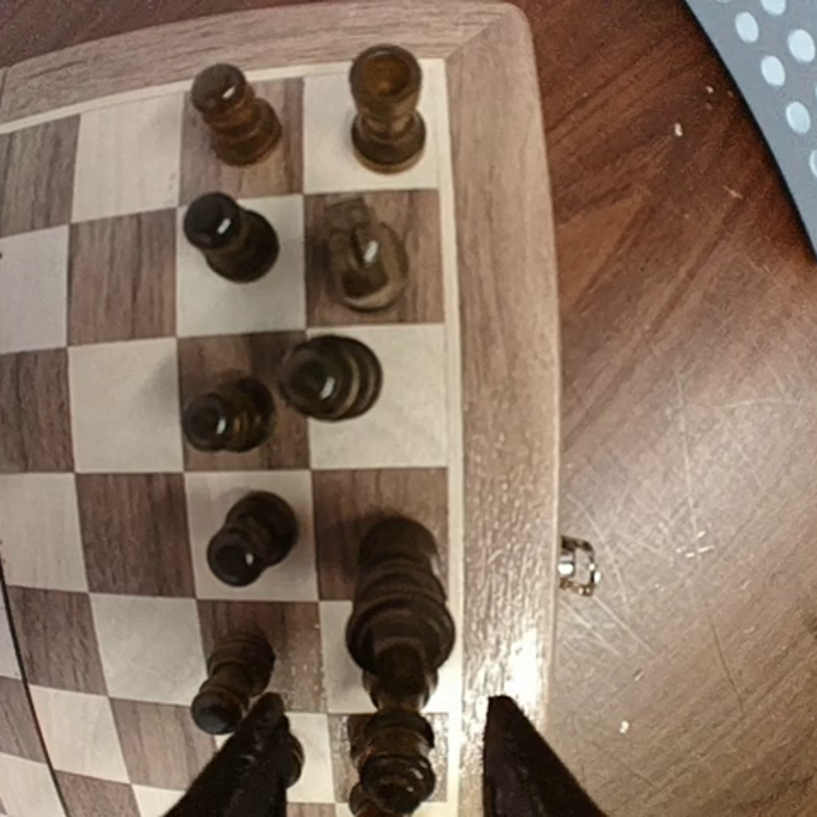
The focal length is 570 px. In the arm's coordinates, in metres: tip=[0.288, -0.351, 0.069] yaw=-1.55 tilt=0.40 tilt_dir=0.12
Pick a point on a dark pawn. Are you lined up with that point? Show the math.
Dark pawn: pixel (235, 237)
Spot straight below the gripper: (387, 723)
Offset right in the picture ~ -0.028 m
Offset up in the picture ~ 0.088 m
Picture right, in the arm's axes = (cos(yaw), sin(yaw)) = (cos(-1.55), sin(-1.55)) = (0.021, -1.000)
Picture up, in the arm's axes = (-sin(yaw), cos(yaw)) = (1.000, 0.021)
Move = offset right * picture right + offset up * picture up = -0.028 * (0.021, -1.000) + 0.088 * (1.000, 0.021) = (0.087, 0.030) m
New position = tip + move = (0.288, -0.351) + (0.087, 0.030) = (0.375, -0.321) m
Distance to move = sqrt(0.087**2 + 0.030**2) = 0.092 m
Lined up (within 0.02 m)? 0.092 >= 0.02, so no
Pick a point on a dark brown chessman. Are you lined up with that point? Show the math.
Dark brown chessman: pixel (242, 123)
Spot straight below the gripper: (387, 723)
Offset right in the picture ~ -0.030 m
Offset up in the picture ~ 0.114 m
Picture right, in the arm's axes = (cos(yaw), sin(yaw)) = (cos(-1.55), sin(-1.55)) = (0.021, -1.000)
Picture up, in the arm's axes = (-sin(yaw), cos(yaw)) = (1.000, 0.021)
Move = offset right * picture right + offset up * picture up = -0.030 * (0.021, -1.000) + 0.114 * (1.000, 0.021) = (0.113, 0.032) m
New position = tip + move = (0.288, -0.351) + (0.113, 0.032) = (0.401, -0.319) m
Distance to move = sqrt(0.113**2 + 0.032**2) = 0.117 m
Lined up (within 0.02 m)? 0.117 >= 0.02, so no
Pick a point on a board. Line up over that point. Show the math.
Board: pixel (22, 290)
Spot straight below the gripper: (387, 723)
Offset right in the picture ~ -0.093 m
Offset up in the picture ~ 0.086 m
Picture right, in the arm's axes = (cos(yaw), sin(yaw)) = (cos(-1.55), sin(-1.55)) = (0.021, -1.000)
Picture up, in the arm's axes = (-sin(yaw), cos(yaw)) = (1.000, 0.021)
Move = offset right * picture right + offset up * picture up = -0.093 * (0.021, -1.000) + 0.086 * (1.000, 0.021) = (0.084, 0.095) m
New position = tip + move = (0.288, -0.351) + (0.084, 0.095) = (0.372, -0.256) m
Distance to move = sqrt(0.084**2 + 0.095**2) = 0.127 m
Lined up before moving (within 0.02 m)? 0.127 >= 0.02, so no
